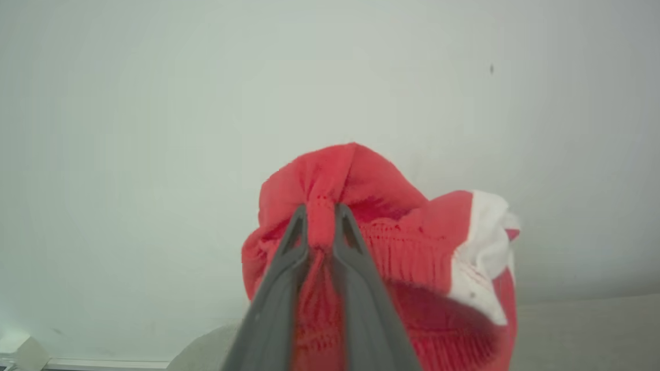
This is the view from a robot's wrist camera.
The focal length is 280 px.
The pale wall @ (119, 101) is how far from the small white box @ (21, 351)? 64.3 cm
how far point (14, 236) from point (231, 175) 40.7 cm
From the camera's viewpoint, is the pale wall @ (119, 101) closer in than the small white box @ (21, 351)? Yep
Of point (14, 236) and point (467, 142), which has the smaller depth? Point (467, 142)
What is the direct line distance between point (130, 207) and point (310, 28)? 34.7 cm
